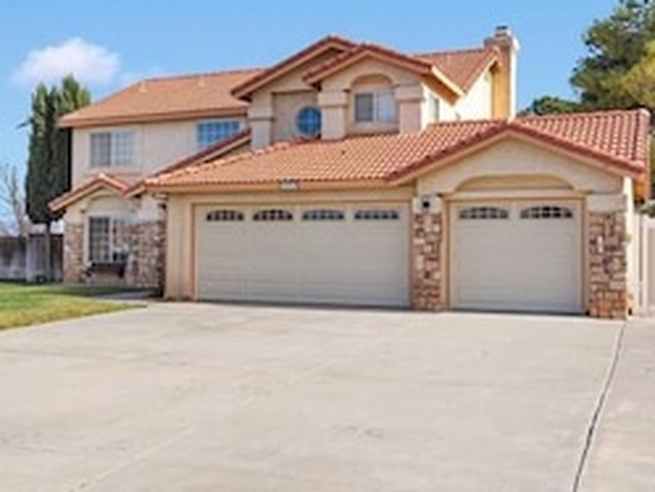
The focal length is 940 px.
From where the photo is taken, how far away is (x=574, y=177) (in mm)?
18649

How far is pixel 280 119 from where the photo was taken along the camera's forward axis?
2551 cm

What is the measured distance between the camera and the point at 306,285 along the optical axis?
69.8ft

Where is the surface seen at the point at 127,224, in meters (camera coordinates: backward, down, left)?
(-28.51, -0.65, 6.22)

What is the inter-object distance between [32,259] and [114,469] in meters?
26.1

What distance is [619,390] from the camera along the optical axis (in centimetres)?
1003

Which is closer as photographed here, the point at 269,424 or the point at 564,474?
the point at 564,474

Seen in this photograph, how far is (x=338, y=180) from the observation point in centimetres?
2038

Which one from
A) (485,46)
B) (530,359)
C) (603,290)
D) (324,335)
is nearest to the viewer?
(530,359)

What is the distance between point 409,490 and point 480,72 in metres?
22.2

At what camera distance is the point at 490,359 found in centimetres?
1207

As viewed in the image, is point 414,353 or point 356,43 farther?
point 356,43

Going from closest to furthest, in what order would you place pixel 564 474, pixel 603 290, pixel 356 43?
1. pixel 564 474
2. pixel 603 290
3. pixel 356 43

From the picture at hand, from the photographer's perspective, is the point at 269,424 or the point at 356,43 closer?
the point at 269,424

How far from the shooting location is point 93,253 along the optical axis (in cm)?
2903

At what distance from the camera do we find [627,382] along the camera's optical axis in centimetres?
1057

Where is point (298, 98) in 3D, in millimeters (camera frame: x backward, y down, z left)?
(-25404, -3995, 828)

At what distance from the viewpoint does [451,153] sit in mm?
19168

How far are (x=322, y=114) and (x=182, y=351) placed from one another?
42.5 ft

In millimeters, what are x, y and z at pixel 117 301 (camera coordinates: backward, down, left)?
(-20710, 1247, 4748)

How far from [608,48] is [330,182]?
17199 millimetres

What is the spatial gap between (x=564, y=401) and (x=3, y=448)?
5.21 m

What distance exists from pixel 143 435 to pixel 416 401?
284 cm
